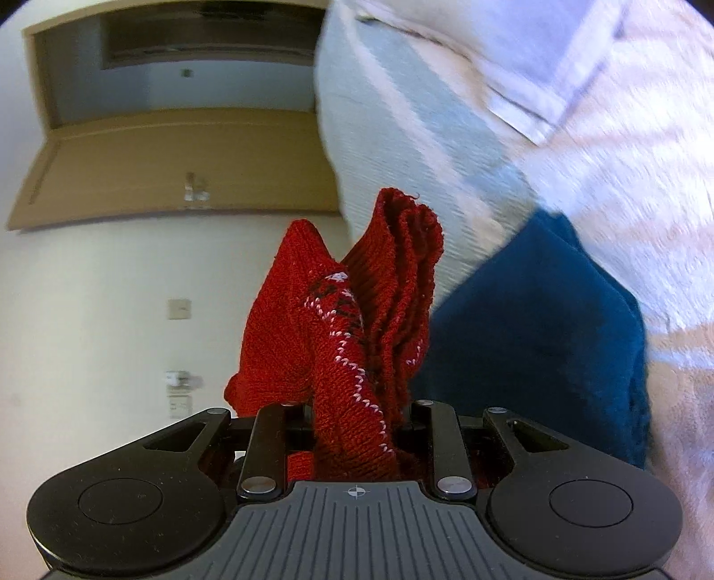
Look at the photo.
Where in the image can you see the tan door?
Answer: column 177, row 165
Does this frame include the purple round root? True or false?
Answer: false
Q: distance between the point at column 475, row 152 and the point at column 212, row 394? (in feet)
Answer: 4.1ft
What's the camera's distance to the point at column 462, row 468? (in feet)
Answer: 0.2ft
